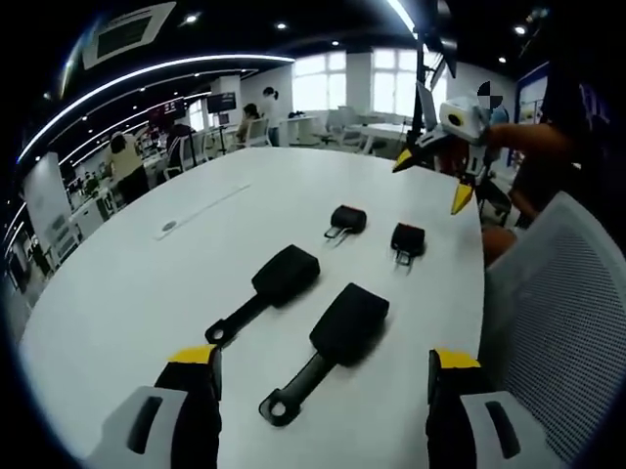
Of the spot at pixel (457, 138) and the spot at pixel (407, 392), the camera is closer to the spot at pixel (407, 392).
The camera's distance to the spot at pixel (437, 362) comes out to 0.078 m.
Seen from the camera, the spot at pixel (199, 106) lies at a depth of 4.127 m.
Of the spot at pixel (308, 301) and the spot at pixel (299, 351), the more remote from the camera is the spot at pixel (308, 301).
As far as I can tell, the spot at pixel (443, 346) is 0.180 m from the camera.
